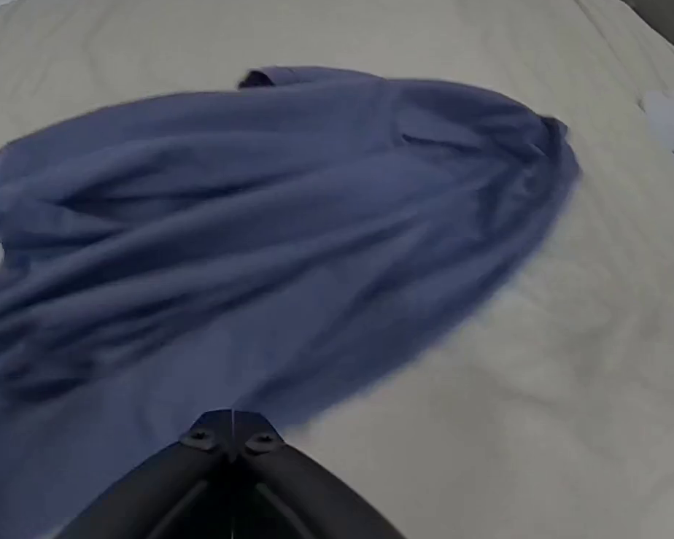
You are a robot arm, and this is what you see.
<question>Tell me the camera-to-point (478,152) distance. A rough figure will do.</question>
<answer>0.28m</answer>
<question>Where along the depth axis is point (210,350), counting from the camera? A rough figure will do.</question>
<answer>0.20m</answer>
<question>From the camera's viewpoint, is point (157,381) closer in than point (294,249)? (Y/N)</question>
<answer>Y</answer>
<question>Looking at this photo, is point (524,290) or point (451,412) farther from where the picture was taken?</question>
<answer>point (524,290)</answer>
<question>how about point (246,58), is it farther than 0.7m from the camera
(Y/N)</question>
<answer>N</answer>
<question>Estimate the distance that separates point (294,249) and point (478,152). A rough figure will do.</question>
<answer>0.15m</answer>
